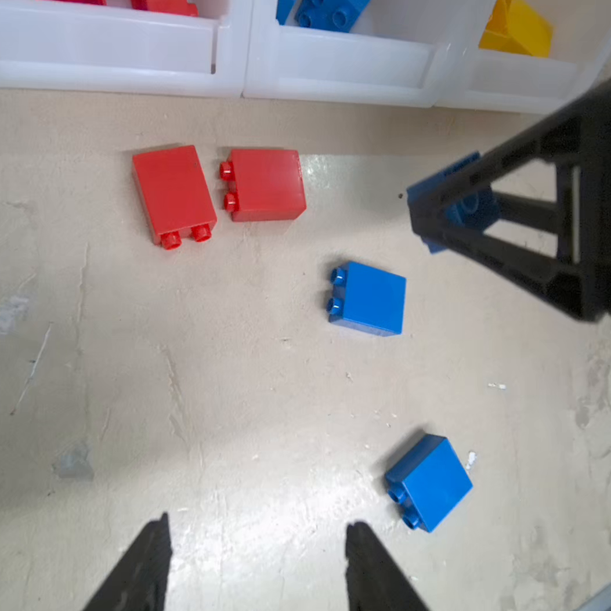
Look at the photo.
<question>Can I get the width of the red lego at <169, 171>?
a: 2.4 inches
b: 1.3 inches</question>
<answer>b</answer>
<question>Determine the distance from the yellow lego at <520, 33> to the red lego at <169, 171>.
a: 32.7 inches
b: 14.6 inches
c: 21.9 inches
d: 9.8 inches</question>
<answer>d</answer>
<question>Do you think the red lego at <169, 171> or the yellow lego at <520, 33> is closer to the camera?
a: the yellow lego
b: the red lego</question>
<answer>b</answer>
